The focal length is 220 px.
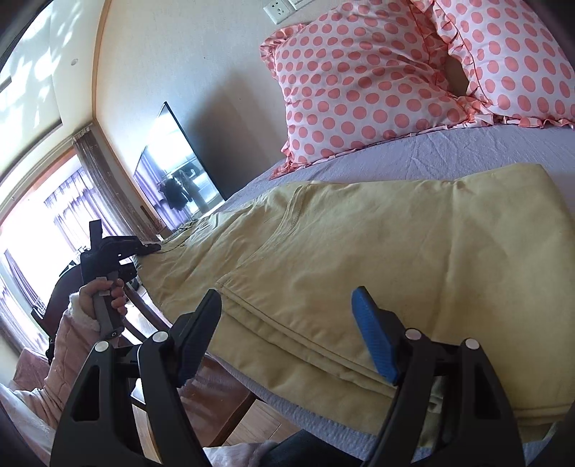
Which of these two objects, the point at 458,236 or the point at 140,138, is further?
the point at 140,138

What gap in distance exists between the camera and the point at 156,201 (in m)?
1.625

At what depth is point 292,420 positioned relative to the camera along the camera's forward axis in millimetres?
90

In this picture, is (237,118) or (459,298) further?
(237,118)

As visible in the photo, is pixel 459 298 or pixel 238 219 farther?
pixel 238 219

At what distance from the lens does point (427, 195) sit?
0.179 meters

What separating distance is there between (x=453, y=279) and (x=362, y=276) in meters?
0.067

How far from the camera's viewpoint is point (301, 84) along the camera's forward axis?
18.61 inches

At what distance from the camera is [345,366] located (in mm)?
105

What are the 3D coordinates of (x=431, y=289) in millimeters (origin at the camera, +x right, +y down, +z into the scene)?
(89, 34, 112)

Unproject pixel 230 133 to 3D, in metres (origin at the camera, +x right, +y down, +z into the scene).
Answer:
(-0.257, -0.456, 0.911)

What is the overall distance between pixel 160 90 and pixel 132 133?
95.2cm

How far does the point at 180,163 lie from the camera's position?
3.244 ft

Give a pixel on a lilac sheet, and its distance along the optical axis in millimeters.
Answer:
(467, 151), 211 millimeters

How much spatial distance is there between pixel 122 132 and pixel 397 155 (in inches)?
102.84

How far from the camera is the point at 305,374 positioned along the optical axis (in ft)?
0.369

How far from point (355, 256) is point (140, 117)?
1.903 metres

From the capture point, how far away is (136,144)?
1666mm
